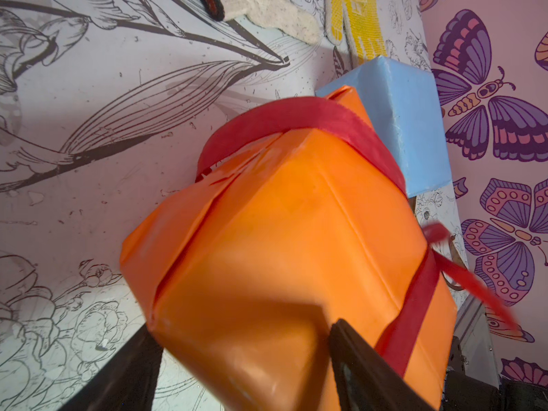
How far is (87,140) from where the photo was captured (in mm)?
135

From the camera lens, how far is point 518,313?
566 mm

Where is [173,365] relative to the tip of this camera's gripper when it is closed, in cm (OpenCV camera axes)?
(-6.0, 5.7, 6.1)

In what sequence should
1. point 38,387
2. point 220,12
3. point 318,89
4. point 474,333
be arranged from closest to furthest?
point 38,387, point 220,12, point 318,89, point 474,333

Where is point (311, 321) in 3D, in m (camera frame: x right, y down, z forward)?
(0.014, 0.042, 0.093)

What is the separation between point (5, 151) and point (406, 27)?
637mm

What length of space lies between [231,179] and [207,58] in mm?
160

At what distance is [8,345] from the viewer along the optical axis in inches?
4.16

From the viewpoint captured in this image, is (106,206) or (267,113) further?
(106,206)

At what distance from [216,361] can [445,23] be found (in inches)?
30.18

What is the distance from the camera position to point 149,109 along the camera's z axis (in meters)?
0.161

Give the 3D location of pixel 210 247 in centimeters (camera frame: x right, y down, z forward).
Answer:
(-2.1, 1.2, 7.1)

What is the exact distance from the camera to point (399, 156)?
0.764ft

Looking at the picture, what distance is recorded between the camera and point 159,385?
0.492ft

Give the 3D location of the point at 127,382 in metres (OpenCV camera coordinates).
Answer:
(-0.044, 0.050, 0.065)

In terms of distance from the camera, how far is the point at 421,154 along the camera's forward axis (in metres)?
0.257

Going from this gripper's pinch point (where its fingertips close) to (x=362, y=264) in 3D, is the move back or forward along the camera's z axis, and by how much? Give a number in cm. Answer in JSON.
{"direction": "forward", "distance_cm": 2.3}

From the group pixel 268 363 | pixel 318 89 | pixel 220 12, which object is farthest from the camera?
pixel 318 89

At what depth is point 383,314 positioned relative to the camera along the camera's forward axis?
12.6 cm

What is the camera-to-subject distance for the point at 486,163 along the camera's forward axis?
55.7 cm

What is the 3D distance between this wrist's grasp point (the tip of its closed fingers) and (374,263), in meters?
0.071

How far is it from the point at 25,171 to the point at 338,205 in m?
0.171

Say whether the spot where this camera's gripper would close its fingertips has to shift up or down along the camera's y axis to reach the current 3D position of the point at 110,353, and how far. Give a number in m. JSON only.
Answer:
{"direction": "down", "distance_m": 0.038}

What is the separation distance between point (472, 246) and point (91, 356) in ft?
2.431

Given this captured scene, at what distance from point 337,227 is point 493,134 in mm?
630

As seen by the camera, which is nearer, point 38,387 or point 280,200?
point 280,200

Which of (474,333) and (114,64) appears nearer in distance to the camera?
(114,64)
